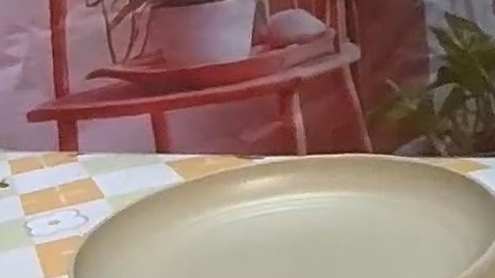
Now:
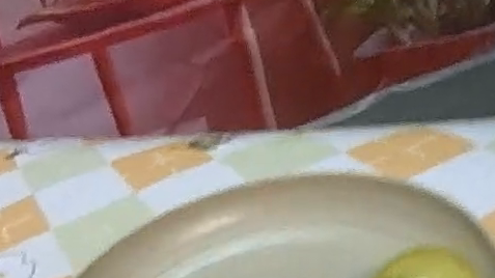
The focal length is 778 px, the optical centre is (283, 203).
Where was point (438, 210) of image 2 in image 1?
[450, 180]
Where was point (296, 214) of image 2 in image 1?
[328, 184]
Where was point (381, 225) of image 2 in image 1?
[400, 196]
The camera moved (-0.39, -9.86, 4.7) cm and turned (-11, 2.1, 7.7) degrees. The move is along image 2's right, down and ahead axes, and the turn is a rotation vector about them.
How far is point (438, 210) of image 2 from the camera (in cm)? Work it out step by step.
In image 1: (450, 180)
Lens distortion: small
Without the rotation = (450, 180) rotated by (11, -2.1, -7.7) degrees = (410, 8)
Disparity in y = 8 − 210 = -202 px
Pixels from centre = 8 − 203 = -195 px
Depth = (focal length × move down − pixels from centre × move ahead) ÷ disparity = (778 × (-9.86) − (-195) × 4.7) ÷ (-202) = (-7671.08 − (-916.5)) ÷ (-202) = -6754.58 ÷ (-202) = 33.4 cm
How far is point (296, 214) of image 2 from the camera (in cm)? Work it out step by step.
In image 1: (328, 184)
Lens distortion: small
Without the rotation = (328, 184) rotated by (11, -2.1, -7.7) degrees = (287, 28)
Disparity in y = 28 − 214 = -186 px
Pixels from centre = 28 − 203 = -175 px
Depth = (focal length × move down − pixels from centre × move ahead) ÷ disparity = (778 × (-9.86) − (-175) × 4.7) ÷ (-186) = (-7671.08 − (-822.5)) ÷ (-186) = -6848.58 ÷ (-186) = 36.8 cm
